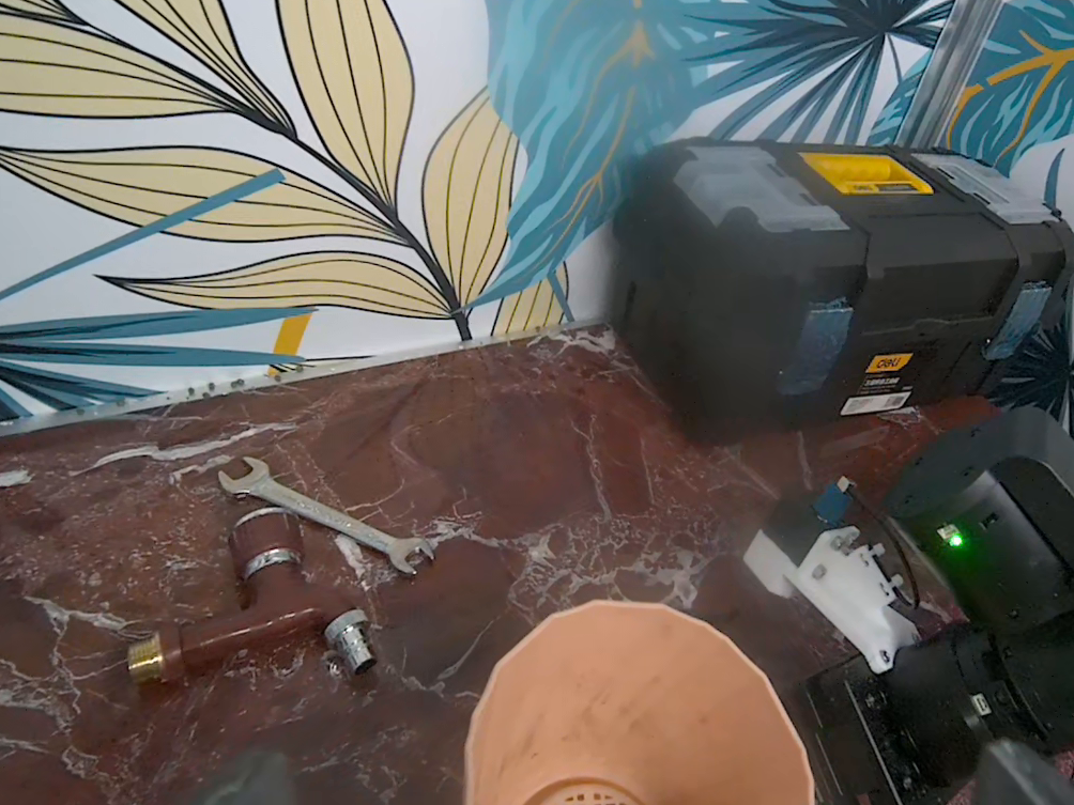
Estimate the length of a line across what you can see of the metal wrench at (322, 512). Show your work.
Real size ~ 12.5 cm
Edge pixels: (244, 476), (416, 556)
Apparent size = sqrt((416 - 244)**2 + (556 - 476)**2) = 190 px
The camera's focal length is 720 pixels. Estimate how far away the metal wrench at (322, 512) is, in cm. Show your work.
Distance from the camera = focal length * real size / apparent size = 720 * 12.5 / 190 = 47.4 cm
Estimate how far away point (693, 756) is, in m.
0.35
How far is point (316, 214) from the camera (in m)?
0.53
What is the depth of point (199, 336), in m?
0.53
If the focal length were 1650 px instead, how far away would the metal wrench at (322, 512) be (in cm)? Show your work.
Distance from the camera = focal length * real size / apparent size = 1650 * 12.5 / 190 = 108.6 cm
